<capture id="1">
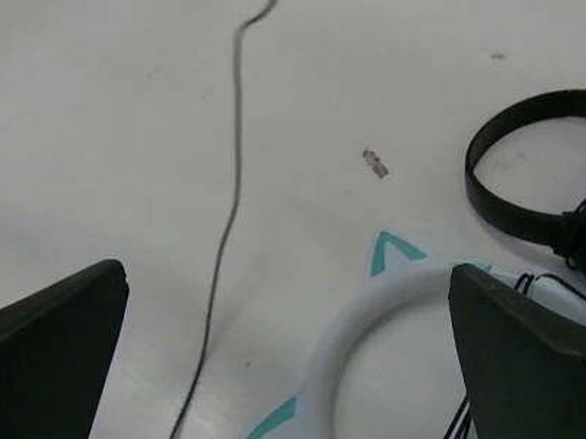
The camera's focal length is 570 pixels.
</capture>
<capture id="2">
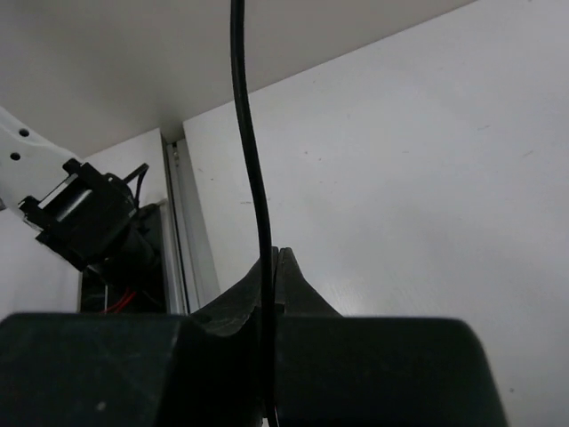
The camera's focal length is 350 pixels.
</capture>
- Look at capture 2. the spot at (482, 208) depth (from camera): 36.1 cm
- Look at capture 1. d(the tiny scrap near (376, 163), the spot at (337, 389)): 18.5 cm
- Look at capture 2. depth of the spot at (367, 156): 45.1 cm
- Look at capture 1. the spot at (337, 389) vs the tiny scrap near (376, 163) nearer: the spot at (337, 389)
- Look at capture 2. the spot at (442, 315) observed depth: 30.3 cm
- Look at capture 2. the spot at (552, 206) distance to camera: 34.2 cm
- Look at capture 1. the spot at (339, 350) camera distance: 34.7 cm
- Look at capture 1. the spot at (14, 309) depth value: 10.8 cm
